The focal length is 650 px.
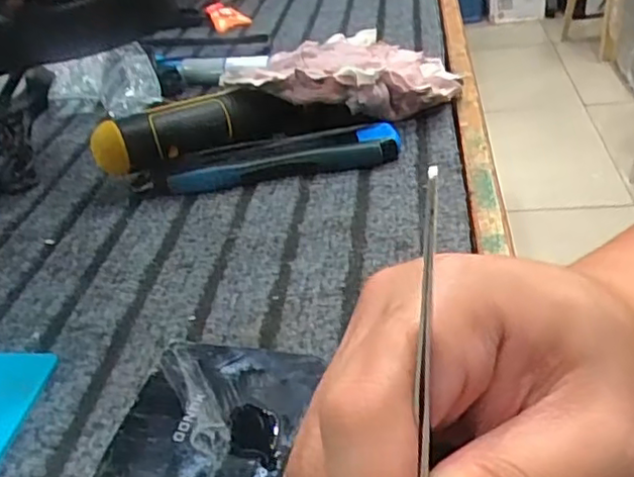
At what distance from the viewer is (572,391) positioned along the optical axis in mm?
161

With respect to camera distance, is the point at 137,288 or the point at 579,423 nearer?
the point at 579,423

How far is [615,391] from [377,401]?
0.216ft

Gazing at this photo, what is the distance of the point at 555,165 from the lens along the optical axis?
74.10 inches

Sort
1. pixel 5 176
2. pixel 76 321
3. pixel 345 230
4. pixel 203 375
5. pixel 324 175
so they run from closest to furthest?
pixel 203 375 → pixel 76 321 → pixel 345 230 → pixel 324 175 → pixel 5 176

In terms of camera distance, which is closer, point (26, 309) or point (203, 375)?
point (203, 375)

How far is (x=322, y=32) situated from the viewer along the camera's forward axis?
649 millimetres

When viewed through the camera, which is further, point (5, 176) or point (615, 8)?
point (615, 8)

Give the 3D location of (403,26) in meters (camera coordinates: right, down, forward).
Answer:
(0.083, -0.204, 0.622)

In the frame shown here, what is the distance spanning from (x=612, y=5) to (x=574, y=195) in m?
1.031

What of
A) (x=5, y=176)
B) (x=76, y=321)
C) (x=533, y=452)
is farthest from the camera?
(x=5, y=176)

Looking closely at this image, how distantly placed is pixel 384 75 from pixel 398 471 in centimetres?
32.4

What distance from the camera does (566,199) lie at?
175.4 cm

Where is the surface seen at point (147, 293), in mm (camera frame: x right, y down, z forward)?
(-85, 28, 323)

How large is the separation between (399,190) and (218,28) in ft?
1.253

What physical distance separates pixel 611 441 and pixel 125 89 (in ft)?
1.485

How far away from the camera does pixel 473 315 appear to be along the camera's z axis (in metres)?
0.156

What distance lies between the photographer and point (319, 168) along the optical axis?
39.8cm

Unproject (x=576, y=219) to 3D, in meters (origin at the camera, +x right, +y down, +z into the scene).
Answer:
(0.690, -0.050, 1.714)

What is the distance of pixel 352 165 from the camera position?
1.306 feet

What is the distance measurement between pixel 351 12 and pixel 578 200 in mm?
1258

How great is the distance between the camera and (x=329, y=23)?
66.6 centimetres

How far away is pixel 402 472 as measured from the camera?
0.136 meters
